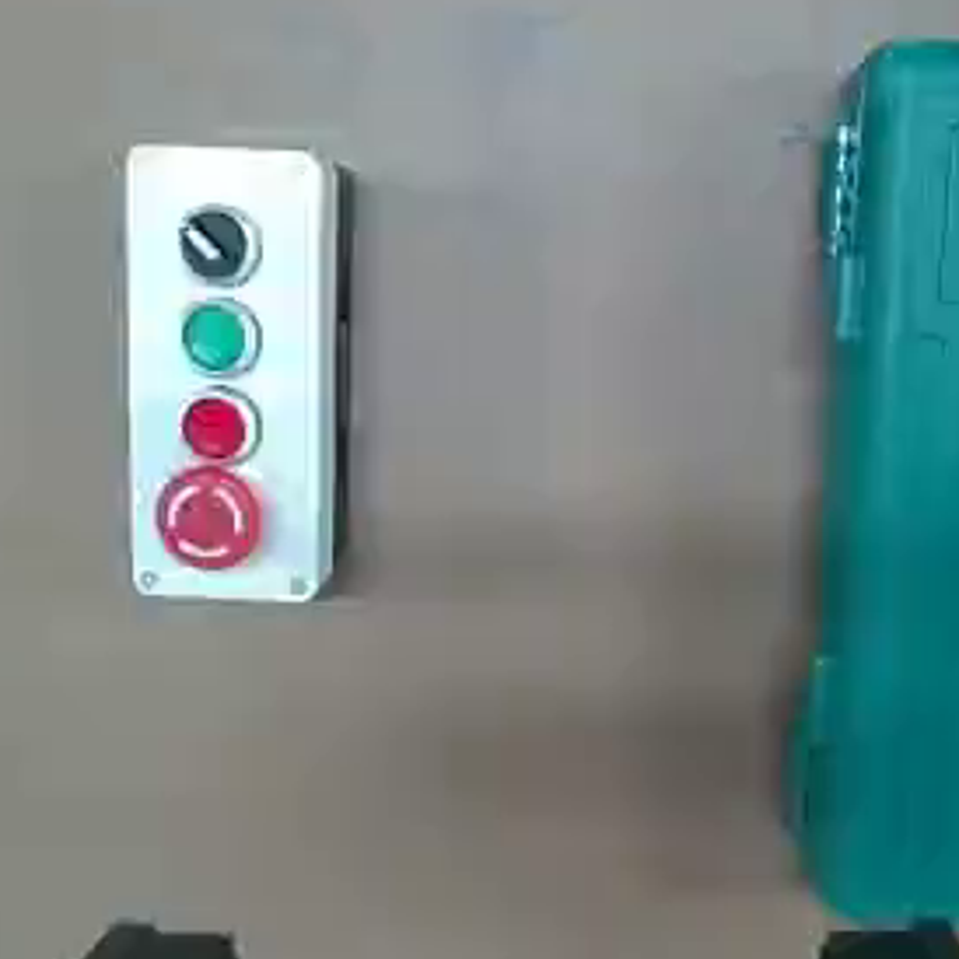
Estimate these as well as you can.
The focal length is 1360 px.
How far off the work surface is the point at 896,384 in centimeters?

6.8 centimeters.

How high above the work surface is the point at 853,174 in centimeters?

4.5 centimeters.

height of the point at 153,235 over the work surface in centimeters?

6.9 centimeters.

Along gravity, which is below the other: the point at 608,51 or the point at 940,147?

The point at 608,51.

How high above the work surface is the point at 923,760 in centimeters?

7.0 centimeters.

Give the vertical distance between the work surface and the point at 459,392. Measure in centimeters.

0.0 centimeters.

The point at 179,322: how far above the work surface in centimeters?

7.1 centimeters.

